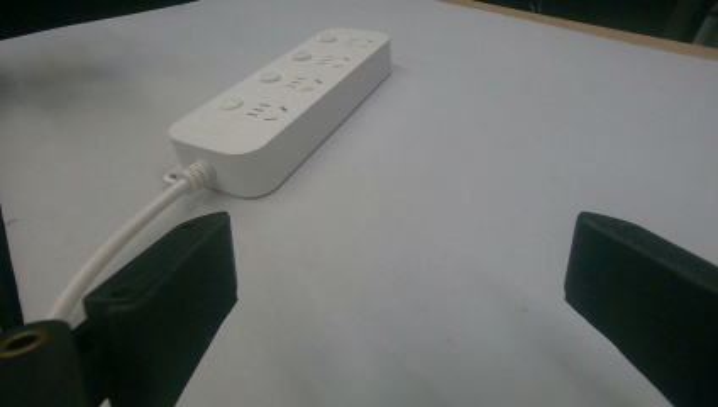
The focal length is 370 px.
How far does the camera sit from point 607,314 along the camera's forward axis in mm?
82

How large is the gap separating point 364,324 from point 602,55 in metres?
0.371

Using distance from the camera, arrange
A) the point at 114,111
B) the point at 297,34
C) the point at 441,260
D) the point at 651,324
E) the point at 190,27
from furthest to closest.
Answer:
the point at 190,27 → the point at 297,34 → the point at 114,111 → the point at 441,260 → the point at 651,324

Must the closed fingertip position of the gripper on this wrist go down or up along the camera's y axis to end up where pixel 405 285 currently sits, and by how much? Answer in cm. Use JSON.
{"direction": "down", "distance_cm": 3.1}

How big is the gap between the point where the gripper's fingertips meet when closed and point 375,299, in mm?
63

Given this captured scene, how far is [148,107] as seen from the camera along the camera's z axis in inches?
12.14

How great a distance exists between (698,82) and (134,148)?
0.456m

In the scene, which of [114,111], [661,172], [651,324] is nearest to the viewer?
[651,324]

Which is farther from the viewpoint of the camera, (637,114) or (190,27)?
(190,27)

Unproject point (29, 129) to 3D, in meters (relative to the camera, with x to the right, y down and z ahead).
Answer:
(-0.257, -0.057, 0.286)

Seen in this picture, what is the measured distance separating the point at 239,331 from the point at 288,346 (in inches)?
0.90

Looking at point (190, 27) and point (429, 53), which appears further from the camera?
point (190, 27)

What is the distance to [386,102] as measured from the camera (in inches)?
11.79

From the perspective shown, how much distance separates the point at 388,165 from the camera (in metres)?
0.237

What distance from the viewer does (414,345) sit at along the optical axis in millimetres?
147

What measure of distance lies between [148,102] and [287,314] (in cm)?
25.5

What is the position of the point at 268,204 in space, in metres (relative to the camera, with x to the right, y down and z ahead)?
(-0.052, 0.001, 0.213)

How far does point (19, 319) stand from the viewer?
159 mm

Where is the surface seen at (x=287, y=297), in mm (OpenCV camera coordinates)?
(-32, 42, 165)

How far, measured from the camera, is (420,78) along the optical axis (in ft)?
1.088

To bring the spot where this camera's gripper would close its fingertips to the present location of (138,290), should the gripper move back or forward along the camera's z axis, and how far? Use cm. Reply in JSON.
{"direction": "back", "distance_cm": 5.3}

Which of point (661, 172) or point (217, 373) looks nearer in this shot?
point (217, 373)

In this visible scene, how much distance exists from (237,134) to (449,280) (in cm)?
14.0

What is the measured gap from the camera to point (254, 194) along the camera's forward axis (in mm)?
213

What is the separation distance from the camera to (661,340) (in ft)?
0.232

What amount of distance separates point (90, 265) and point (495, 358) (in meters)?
0.177

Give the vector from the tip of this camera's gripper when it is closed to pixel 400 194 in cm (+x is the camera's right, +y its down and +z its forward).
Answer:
(1.6, -1.2, 10.3)
